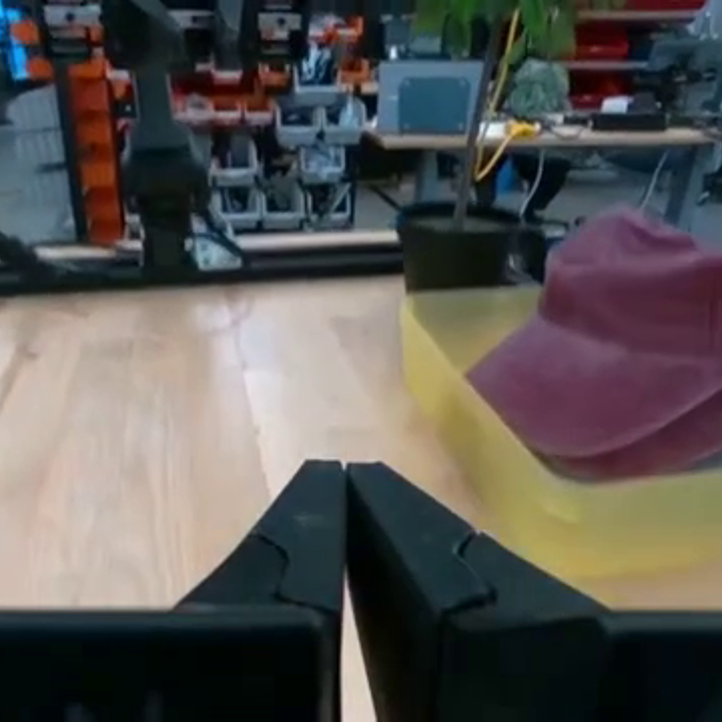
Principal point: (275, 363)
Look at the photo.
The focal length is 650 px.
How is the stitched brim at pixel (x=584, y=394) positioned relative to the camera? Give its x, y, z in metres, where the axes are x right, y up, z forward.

(0.172, -0.015, 0.364)

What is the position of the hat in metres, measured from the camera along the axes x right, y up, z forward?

(0.219, 0.012, 0.346)

